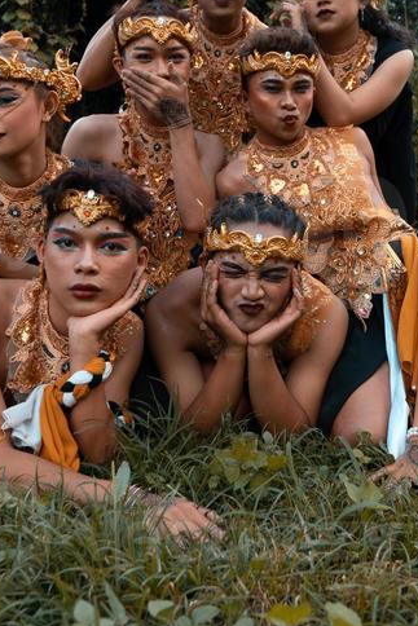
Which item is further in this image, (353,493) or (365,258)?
(365,258)

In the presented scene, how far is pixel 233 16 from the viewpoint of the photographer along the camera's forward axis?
378cm

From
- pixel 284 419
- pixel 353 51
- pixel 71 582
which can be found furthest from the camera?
pixel 353 51

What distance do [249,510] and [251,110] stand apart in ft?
5.56

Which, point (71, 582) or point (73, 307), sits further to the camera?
point (73, 307)

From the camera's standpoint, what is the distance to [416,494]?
104 inches

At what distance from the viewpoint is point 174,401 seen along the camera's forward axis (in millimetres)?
3147

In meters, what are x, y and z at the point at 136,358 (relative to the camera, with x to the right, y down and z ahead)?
(-0.26, 0.16, 3.10)

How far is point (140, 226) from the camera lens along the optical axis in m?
2.85

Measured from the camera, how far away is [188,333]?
10.5 ft

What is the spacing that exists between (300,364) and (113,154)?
4.38ft

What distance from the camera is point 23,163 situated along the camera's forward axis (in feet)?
10.9

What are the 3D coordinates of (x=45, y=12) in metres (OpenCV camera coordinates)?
(-1.93, -3.56, 9.78)

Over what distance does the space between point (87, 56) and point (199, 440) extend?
1.88 metres

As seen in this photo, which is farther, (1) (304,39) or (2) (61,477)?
(1) (304,39)

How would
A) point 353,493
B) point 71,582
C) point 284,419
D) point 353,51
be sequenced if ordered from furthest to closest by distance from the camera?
point 353,51 → point 284,419 → point 353,493 → point 71,582

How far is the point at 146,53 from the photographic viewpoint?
3378mm

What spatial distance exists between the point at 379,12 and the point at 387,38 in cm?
14

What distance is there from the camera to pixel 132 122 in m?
3.65

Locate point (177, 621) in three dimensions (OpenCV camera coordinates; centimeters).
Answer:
(-6, 64, 181)

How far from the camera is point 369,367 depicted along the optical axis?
10.8 feet

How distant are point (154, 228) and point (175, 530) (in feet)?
5.06

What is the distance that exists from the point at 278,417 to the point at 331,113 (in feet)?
4.74
